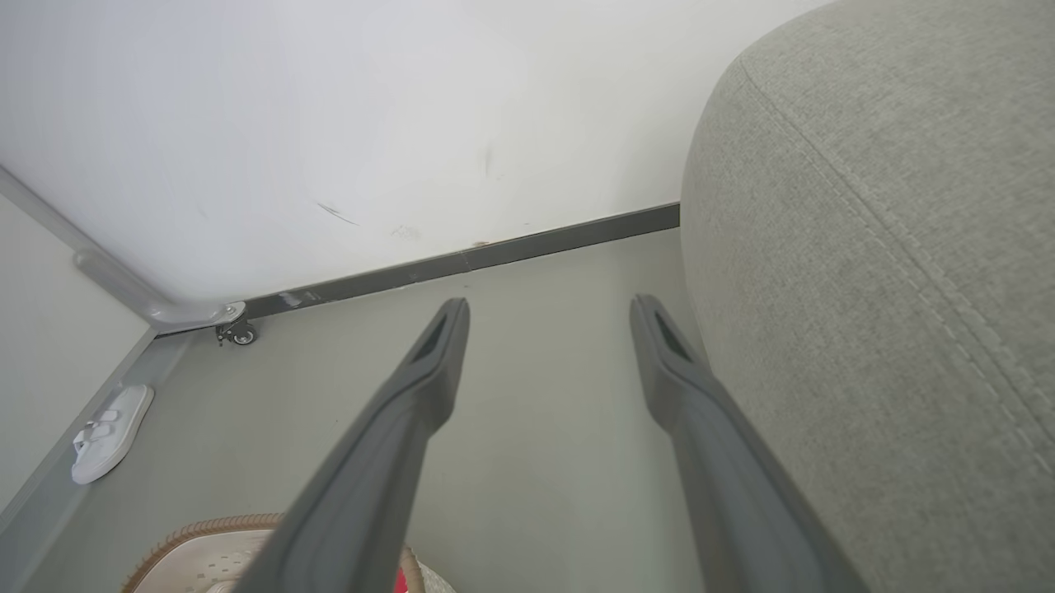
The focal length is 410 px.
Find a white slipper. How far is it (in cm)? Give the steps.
Position in the image: (107, 431)
Endpoints: (96, 419), (129, 450)
Apparent size = sqrt((129 - 96)^2 + (450 - 419)^2) = 45 px
True size ≈ 7.4 cm
Depth = focal length * true size / apparent size = 410 * 7.4 / 45 = 67.4 cm
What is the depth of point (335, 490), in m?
0.06
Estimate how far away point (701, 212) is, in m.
0.29
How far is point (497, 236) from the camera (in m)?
0.66
